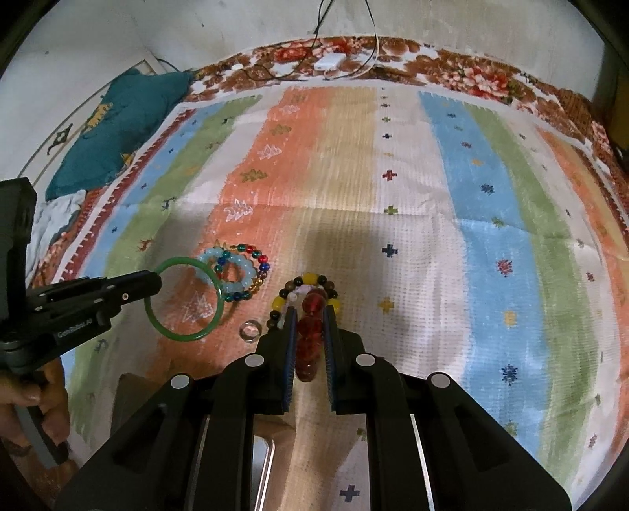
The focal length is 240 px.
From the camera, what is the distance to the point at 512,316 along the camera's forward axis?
0.18 meters

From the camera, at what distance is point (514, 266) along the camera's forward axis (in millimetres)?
204

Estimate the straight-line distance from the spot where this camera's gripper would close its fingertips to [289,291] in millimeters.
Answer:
106

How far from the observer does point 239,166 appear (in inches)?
13.92

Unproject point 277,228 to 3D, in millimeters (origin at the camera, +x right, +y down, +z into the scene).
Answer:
(-42, -33, 276)

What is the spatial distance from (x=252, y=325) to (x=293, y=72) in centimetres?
71.6

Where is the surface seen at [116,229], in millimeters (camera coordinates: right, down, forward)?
(-364, -52, 335)

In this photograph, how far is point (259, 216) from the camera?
0.29m

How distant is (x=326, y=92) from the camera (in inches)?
18.14

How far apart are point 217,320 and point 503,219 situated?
1.155 feet

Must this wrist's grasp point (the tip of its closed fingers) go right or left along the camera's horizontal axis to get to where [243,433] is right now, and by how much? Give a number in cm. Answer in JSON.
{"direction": "left", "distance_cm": 1.8}

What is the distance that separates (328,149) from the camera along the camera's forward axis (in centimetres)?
34.6

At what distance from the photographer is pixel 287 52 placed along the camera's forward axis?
2.050 feet

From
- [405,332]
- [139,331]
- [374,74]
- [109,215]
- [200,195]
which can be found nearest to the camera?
[405,332]

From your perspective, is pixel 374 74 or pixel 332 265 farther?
pixel 374 74

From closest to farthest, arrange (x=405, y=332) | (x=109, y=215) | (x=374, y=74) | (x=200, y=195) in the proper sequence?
(x=405, y=332), (x=200, y=195), (x=109, y=215), (x=374, y=74)

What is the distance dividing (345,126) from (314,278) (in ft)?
0.95

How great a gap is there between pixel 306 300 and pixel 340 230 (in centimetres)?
14.7

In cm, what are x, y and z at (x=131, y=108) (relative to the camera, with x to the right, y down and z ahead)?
(-59.5, -48.7, 50.3)

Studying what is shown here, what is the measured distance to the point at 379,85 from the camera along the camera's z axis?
1.511 ft

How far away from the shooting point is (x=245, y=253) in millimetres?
265

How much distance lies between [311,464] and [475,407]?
0.540 ft

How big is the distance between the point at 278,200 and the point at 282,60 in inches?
26.52

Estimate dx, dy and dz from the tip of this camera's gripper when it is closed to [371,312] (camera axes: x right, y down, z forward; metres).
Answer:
(0.052, 0.013, 0.081)

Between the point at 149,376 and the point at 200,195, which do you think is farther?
the point at 200,195

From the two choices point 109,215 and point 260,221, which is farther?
point 109,215

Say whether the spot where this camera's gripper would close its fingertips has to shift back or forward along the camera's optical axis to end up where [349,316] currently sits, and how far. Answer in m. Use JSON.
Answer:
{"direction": "forward", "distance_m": 0.083}
